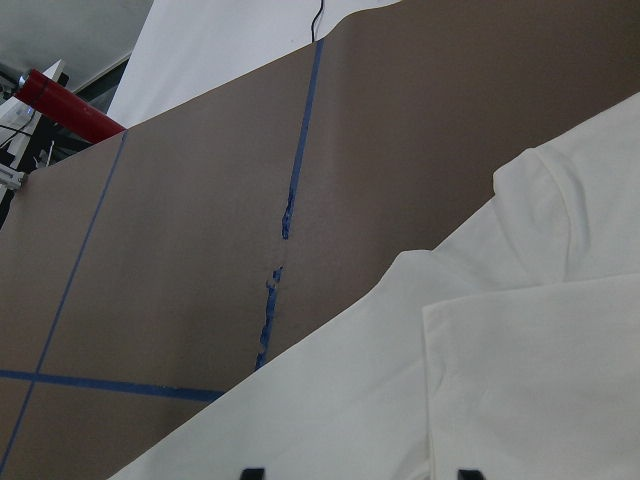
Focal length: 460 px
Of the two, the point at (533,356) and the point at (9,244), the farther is the point at (9,244).
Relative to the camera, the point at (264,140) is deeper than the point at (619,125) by 23 cm.
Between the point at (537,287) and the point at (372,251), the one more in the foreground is the point at (537,287).
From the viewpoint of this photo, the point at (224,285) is 46 cm away.
